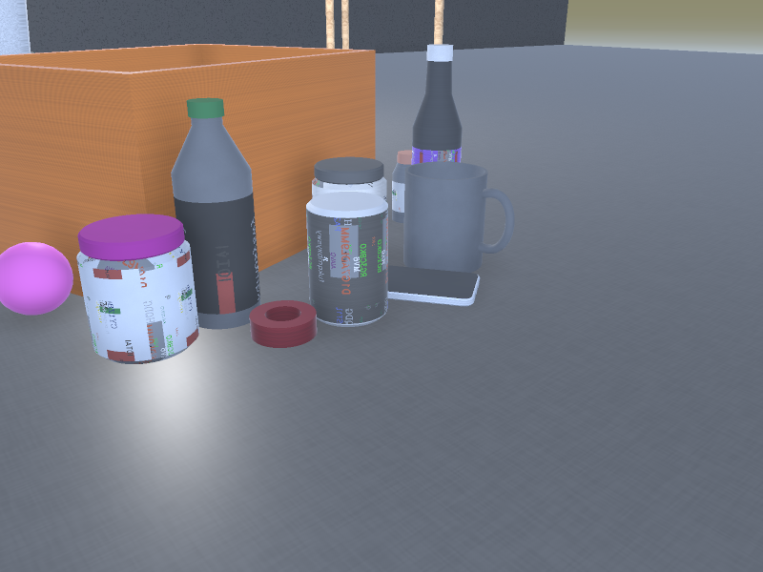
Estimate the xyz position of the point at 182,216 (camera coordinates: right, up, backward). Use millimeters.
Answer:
(-171, 59, -577)

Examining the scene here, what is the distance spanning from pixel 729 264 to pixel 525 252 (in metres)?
0.23

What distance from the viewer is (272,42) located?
382.7 cm

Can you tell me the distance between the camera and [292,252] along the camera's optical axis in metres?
0.79

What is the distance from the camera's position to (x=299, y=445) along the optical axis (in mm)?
448

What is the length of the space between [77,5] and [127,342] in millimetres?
3179

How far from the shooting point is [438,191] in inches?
27.51

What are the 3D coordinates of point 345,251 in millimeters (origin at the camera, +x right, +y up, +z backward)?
(-31, 30, -582)

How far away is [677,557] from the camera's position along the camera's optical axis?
0.36 meters

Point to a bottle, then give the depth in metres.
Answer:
(217, 218), 0.571 metres

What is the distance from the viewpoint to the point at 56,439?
0.45 meters

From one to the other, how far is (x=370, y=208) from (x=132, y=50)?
0.50 m

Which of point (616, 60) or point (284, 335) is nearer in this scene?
point (284, 335)

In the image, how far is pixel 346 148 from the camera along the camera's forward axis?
85.1 cm

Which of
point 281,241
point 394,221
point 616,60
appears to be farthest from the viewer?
point 616,60

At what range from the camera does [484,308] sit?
0.66m

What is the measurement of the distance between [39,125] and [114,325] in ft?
0.75

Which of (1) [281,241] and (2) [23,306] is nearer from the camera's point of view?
(2) [23,306]
